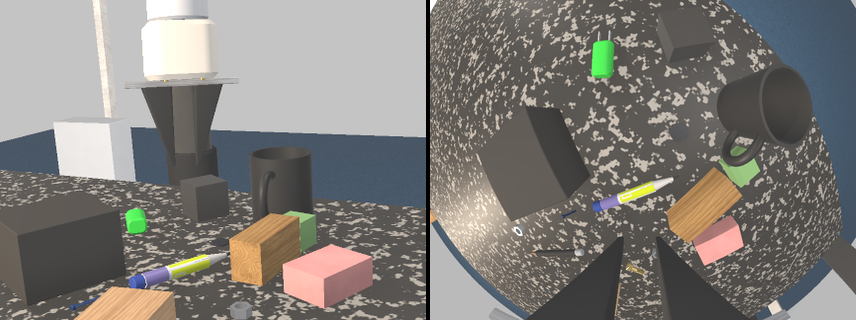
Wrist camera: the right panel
[INFO] further back: the block at column 702, row 205 or the marker at column 631, row 194: marker
[INFO] farther item, the mug at column 778, row 109 vs the bolt at column 563, row 216: bolt
[INFO] depth of the spot at pixel column 793, row 108 (cm): 12
